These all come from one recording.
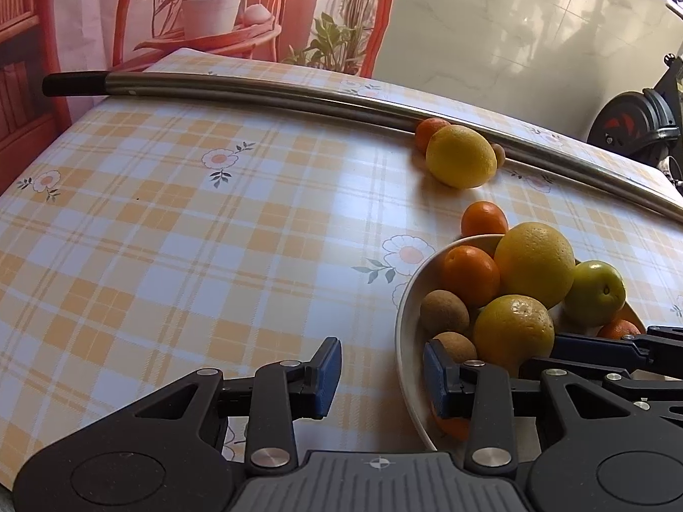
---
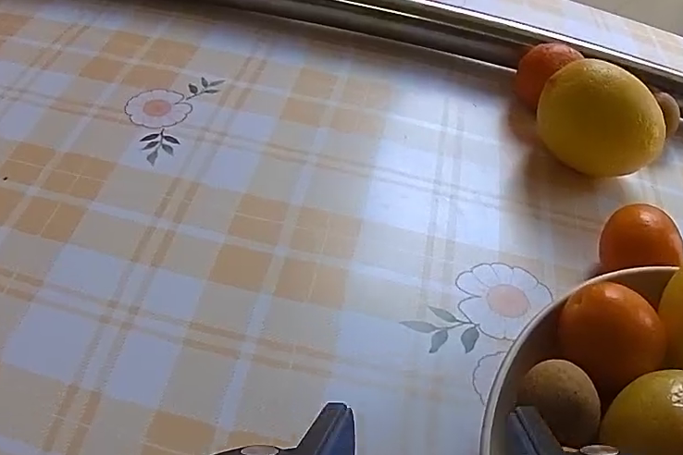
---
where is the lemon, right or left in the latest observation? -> Right.
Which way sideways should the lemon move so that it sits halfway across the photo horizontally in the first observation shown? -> Left.
